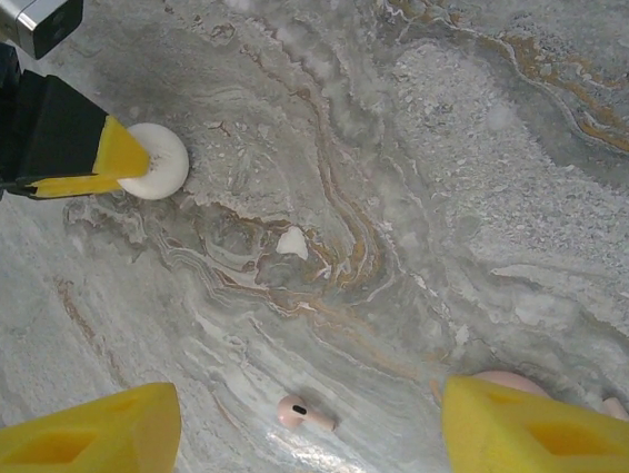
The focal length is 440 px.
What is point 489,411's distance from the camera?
0.243 feet

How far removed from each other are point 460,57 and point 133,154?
191mm

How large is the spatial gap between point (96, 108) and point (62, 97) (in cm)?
1.7

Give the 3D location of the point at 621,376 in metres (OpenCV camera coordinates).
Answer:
(0.125, 0.057, 0.178)

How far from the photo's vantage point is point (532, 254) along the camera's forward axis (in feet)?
0.648

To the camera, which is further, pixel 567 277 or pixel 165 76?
pixel 165 76

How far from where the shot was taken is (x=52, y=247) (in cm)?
36.2

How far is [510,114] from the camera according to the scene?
0.685 ft

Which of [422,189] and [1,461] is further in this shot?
[422,189]

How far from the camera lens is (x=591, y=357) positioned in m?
0.183

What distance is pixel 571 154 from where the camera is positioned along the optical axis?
195 mm

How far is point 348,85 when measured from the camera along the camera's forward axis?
251 millimetres

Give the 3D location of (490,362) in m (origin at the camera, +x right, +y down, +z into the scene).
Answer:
(0.081, 0.058, 0.200)

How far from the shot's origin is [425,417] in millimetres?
211

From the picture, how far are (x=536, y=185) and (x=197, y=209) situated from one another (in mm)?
203

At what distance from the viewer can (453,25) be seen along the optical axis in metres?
0.226

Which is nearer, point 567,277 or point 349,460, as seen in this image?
point 567,277

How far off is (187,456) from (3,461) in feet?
0.790

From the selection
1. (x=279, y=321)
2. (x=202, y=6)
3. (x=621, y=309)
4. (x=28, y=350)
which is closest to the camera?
(x=621, y=309)

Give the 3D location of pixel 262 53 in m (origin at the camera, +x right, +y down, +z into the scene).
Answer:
(-0.034, -0.119, 0.282)

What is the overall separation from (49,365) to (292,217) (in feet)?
0.824

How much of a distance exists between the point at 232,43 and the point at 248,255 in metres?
0.147

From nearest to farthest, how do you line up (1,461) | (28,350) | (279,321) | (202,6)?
(1,461) < (279,321) < (202,6) < (28,350)
